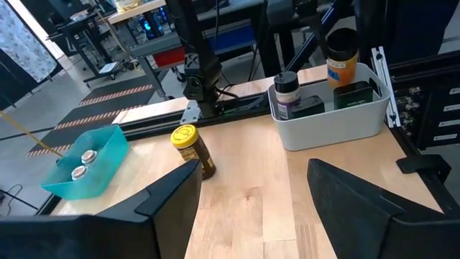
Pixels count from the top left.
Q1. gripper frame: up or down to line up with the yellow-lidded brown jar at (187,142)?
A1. It's down.

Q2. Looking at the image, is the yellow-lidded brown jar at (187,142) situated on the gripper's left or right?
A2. The answer is left.

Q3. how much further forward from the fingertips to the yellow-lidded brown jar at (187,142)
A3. That'd be 27.2 cm.

